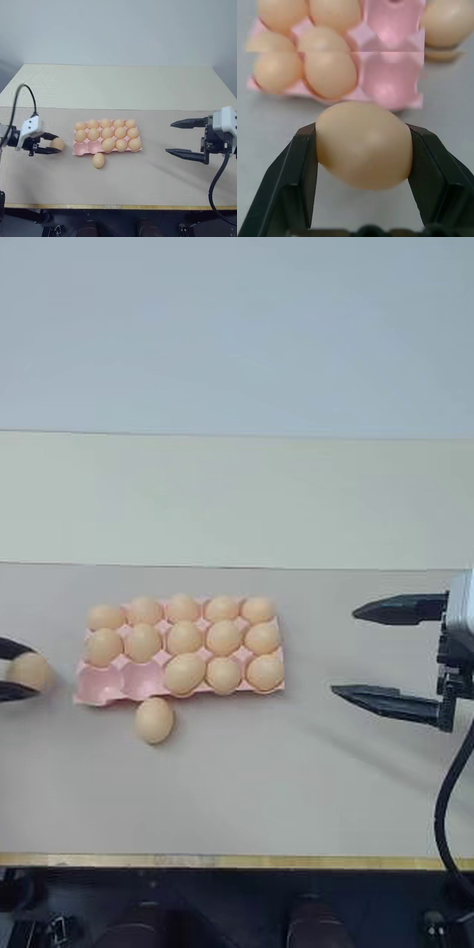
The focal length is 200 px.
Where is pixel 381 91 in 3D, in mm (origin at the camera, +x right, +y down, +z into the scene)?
(21, -22, 162)

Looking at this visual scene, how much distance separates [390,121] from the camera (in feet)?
0.283

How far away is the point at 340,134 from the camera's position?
8.3 centimetres

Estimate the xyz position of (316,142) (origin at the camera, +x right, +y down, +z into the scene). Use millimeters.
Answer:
(-18, 11, 89)

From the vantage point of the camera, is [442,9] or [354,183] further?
[442,9]

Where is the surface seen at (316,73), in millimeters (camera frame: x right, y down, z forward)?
(-27, -31, 135)

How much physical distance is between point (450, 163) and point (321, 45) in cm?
11.5

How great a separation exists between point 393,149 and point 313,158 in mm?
33

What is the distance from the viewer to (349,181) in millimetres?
84

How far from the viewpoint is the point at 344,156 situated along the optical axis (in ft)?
0.267

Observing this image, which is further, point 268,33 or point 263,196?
point 268,33

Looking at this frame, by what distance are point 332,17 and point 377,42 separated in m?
0.041

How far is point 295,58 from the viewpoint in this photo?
14.5cm

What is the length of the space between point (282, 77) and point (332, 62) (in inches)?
1.49

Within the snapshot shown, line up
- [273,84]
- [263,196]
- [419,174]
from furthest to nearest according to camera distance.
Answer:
[273,84] → [419,174] → [263,196]

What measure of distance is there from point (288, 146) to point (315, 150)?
0.051 feet

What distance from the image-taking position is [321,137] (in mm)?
87

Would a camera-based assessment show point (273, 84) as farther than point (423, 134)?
Yes

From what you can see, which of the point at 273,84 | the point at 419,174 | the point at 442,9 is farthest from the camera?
the point at 442,9

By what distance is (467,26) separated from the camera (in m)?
0.163

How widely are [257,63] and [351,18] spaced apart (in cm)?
8.1

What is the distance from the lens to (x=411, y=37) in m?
0.162

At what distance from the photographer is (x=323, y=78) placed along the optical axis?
0.445ft
